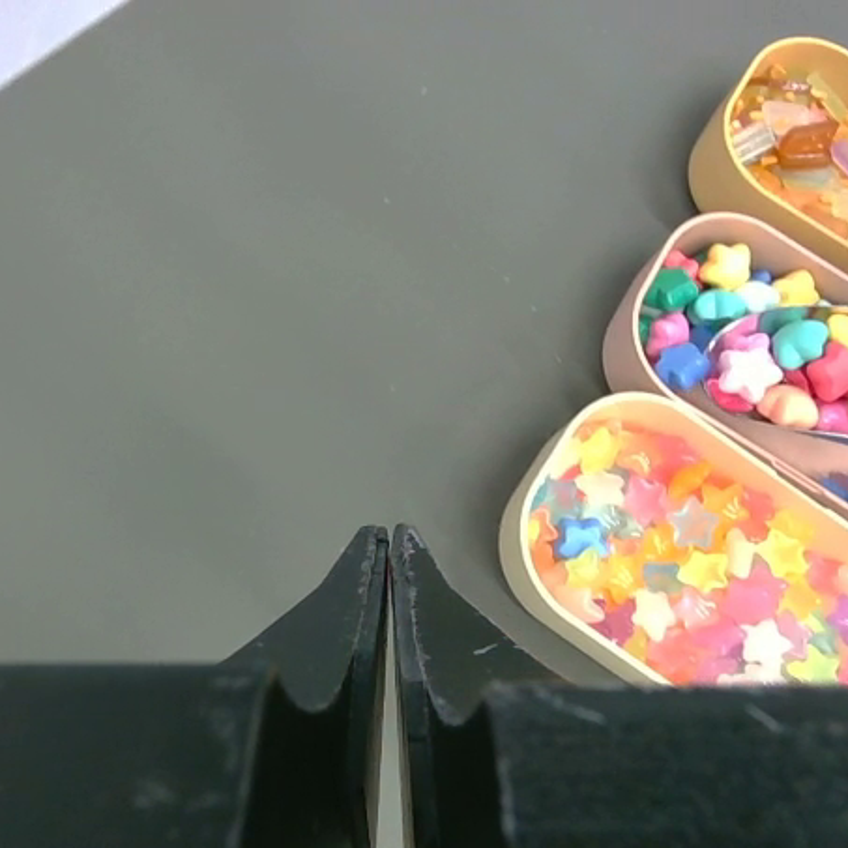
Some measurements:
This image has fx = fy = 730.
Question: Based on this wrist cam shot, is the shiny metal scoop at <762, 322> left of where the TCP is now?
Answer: Nope

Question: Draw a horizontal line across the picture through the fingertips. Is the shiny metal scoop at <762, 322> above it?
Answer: Yep

